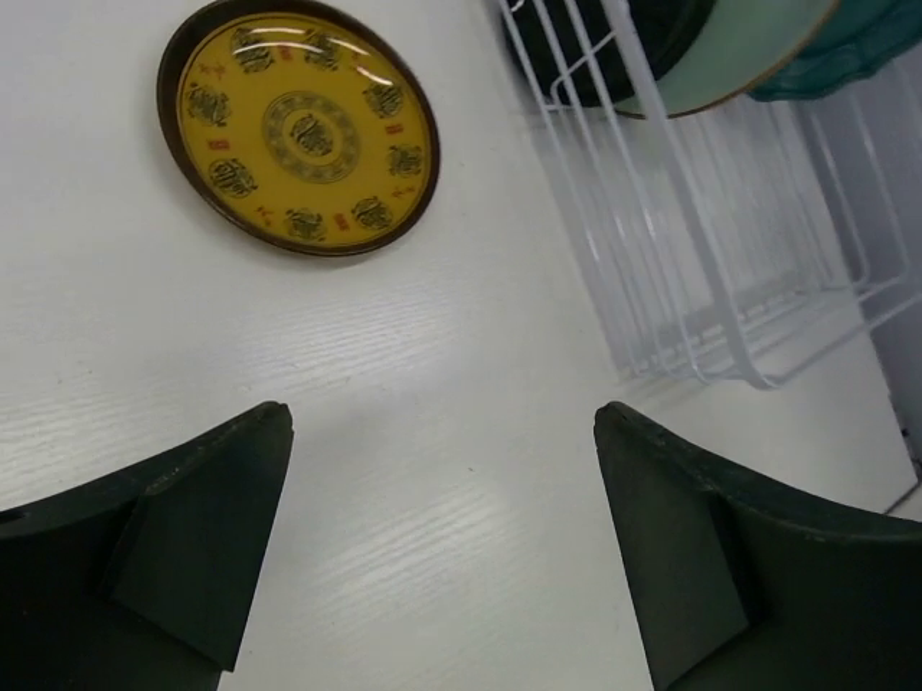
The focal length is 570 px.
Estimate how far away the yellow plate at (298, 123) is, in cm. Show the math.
True size ≈ 14.8 cm
Edges: (162, 127), (435, 127)
Apparent size = 435 - 162 = 273 px
Depth = focal length * true size / apparent size = 570 * 14.8 / 273 = 30.9 cm
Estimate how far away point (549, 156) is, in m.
0.402
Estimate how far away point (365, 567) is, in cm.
28.8
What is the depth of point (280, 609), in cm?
26.5
